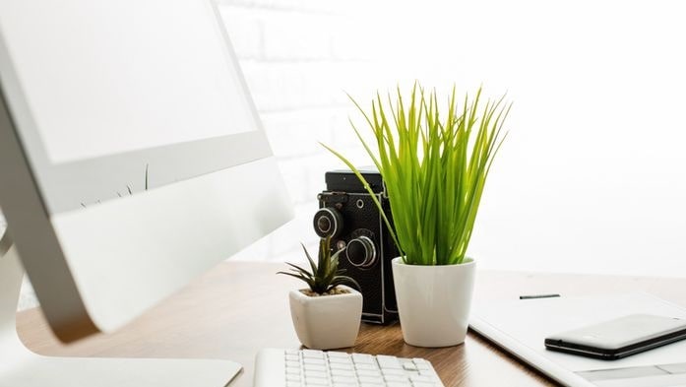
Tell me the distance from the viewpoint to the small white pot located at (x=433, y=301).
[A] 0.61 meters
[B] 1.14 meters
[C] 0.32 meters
[B] 1.14 meters
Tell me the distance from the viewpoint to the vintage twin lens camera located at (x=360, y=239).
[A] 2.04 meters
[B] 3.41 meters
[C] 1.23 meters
[C] 1.23 meters
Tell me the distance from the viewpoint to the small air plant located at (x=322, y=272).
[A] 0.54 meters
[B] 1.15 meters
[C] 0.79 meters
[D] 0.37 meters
[B] 1.15 meters
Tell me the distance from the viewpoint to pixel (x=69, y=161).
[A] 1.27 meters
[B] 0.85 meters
[B] 0.85 meters
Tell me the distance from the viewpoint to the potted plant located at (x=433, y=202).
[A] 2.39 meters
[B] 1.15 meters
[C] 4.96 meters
[B] 1.15 meters
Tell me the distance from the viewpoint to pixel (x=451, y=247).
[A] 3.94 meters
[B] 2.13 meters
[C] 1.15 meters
[C] 1.15 meters
